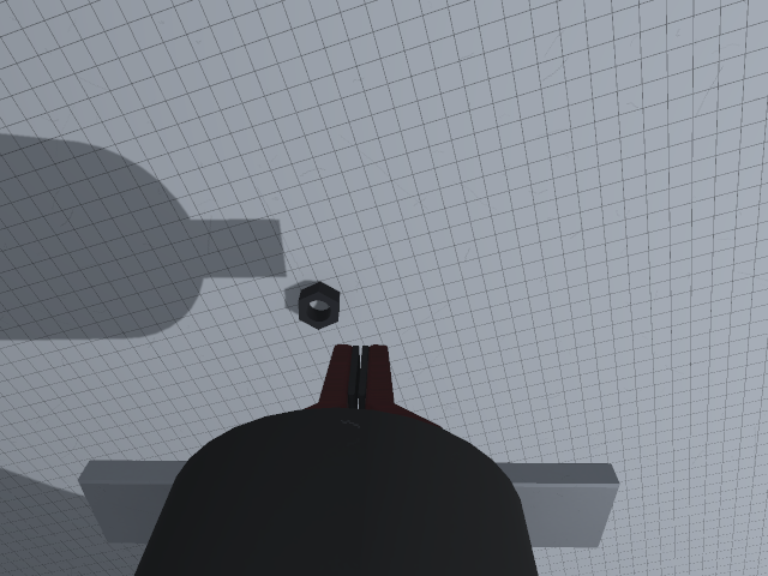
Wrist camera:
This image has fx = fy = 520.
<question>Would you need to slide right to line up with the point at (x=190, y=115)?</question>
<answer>Nope.</answer>
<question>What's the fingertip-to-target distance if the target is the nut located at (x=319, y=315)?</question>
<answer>6.4 cm.</answer>
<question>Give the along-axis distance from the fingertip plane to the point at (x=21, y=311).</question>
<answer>5.7 cm.</answer>
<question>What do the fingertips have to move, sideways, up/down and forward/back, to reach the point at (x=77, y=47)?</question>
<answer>Left 9.3 cm, up 7.8 cm, forward 5.9 cm.</answer>
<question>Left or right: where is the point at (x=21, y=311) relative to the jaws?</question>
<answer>Left.</answer>
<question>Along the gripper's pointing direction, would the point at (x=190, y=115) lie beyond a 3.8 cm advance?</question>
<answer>Yep.</answer>
